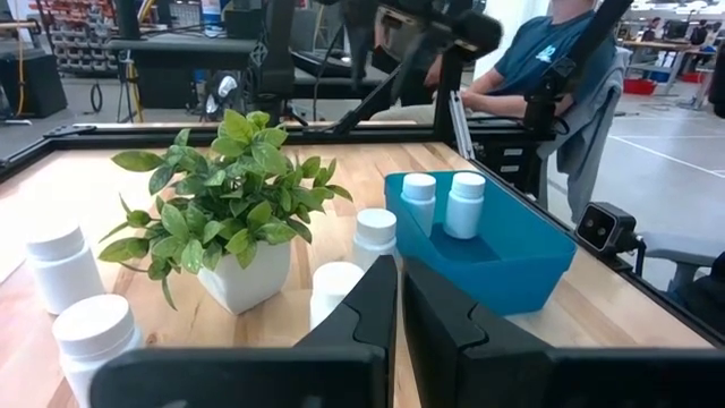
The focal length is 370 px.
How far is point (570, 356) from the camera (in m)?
0.034
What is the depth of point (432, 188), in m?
0.415
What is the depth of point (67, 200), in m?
0.490
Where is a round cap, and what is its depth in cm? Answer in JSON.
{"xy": [94, 324], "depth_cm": 19.4}
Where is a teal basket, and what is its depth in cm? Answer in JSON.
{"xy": [506, 265], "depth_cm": 29.2}
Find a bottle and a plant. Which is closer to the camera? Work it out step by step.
Bottle: at (465, 207), depth ≈ 43.1 cm
Plant: at (242, 203), depth ≈ 24.9 cm
Compare the depths: 24.9 < 43.1
Closer: plant
